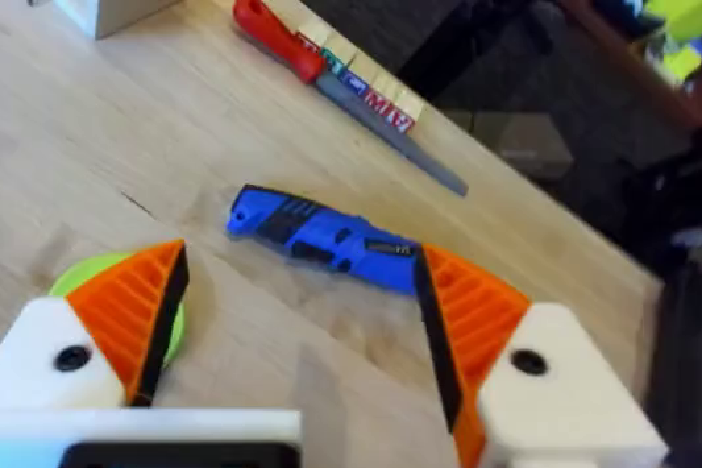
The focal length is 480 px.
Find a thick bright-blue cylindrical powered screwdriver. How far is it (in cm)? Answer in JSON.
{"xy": [323, 240], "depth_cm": 37.8}
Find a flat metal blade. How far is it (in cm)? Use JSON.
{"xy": [378, 123], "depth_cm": 49.6}
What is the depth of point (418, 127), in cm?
53.2
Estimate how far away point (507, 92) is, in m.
2.278
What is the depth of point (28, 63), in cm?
37.5
